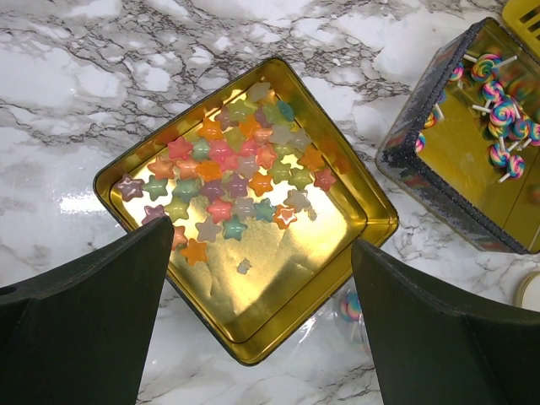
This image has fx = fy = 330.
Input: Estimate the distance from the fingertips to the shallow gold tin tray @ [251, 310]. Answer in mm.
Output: 151 mm
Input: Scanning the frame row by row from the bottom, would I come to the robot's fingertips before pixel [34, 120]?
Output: yes
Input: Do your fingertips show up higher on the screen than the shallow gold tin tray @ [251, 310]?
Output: yes
